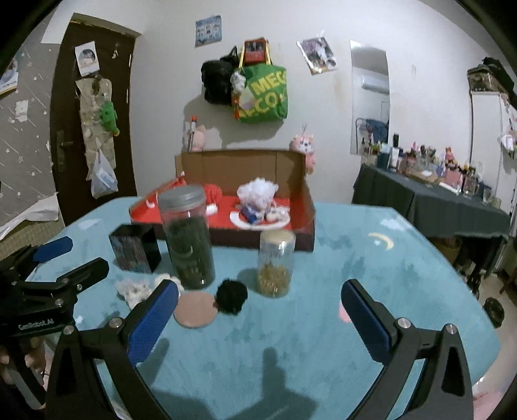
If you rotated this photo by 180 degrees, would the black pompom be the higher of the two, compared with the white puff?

Yes

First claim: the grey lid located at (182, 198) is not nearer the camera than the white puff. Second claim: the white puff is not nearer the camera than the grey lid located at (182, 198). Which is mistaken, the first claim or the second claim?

The first claim

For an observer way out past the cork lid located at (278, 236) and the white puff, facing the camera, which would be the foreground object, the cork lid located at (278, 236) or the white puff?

The white puff

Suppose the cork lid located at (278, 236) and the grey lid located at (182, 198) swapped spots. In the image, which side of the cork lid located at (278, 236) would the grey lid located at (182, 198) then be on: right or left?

Right

